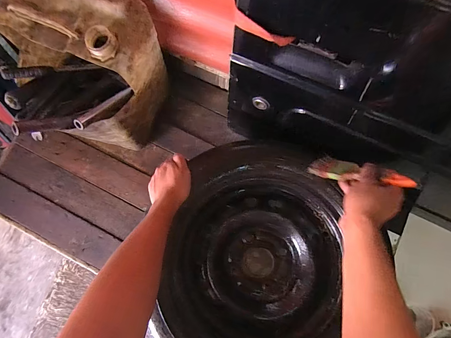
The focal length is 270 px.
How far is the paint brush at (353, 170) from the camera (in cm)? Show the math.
Edge pixels: (310, 164), (417, 186)
Real size parallel to the image plane ≈ 19.9 cm
Apparent size = √((417 - 310)² + (186 - 164)²) = 109 px
Distance from the camera = focal length × real size / apparent size = 270 × 19.9 / 109 = 49.3 cm
